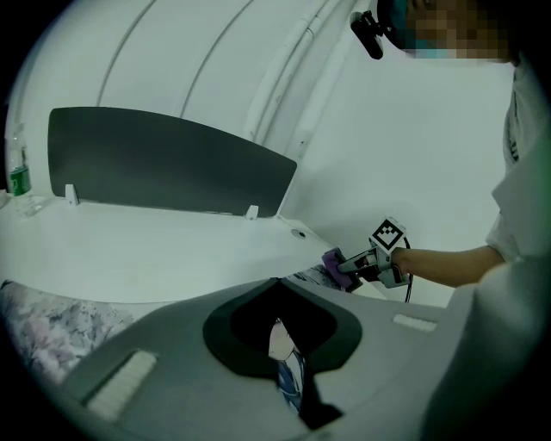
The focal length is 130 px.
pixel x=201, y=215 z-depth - 0.374 m
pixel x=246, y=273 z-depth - 0.262 m
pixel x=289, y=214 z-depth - 0.715 m
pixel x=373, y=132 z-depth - 0.410 m
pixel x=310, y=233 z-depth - 0.587 m
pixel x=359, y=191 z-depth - 0.472 m
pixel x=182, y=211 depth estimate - 0.346 m
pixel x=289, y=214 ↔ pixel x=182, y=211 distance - 0.515 m
